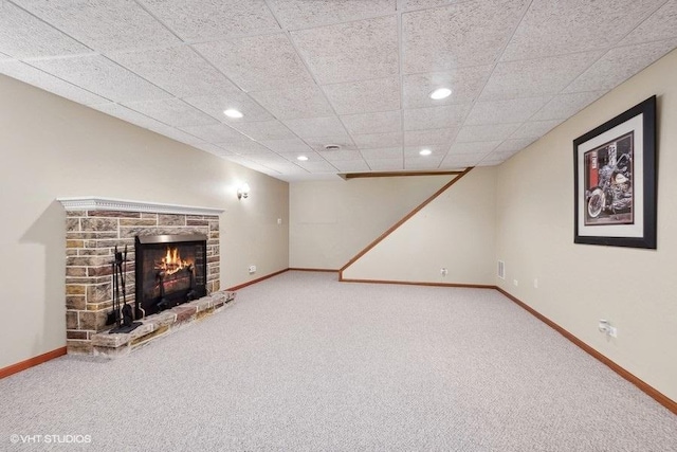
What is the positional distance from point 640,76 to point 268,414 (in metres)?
3.66

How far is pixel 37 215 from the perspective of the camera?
2500 mm

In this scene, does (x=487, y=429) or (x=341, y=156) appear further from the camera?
(x=341, y=156)

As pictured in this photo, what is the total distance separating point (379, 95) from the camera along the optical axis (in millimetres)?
2523

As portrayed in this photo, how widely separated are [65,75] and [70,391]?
2.43m

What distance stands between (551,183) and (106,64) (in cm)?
462

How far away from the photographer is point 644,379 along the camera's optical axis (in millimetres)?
2119

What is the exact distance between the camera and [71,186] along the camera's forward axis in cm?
275

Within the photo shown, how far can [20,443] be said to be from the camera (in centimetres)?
159

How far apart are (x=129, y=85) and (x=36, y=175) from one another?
1.17 meters

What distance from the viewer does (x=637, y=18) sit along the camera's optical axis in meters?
1.58

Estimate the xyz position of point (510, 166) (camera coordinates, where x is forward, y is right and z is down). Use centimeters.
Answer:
(486, 296, -102)

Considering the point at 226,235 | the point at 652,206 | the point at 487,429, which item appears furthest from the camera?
the point at 226,235

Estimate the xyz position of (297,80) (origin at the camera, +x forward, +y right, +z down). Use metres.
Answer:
(2.26, -0.33, -1.16)

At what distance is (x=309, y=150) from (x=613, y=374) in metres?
4.16

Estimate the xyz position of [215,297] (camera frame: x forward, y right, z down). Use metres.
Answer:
(4.12, -1.80, 1.05)

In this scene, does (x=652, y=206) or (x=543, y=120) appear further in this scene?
(x=543, y=120)

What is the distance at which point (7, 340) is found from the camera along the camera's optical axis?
7.55ft

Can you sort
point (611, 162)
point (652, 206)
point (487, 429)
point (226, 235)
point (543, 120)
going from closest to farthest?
point (487, 429)
point (652, 206)
point (611, 162)
point (543, 120)
point (226, 235)

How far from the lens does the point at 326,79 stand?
7.35 feet

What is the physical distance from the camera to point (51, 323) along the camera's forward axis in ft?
8.55

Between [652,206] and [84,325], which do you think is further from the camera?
[84,325]

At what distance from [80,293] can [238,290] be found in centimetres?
277
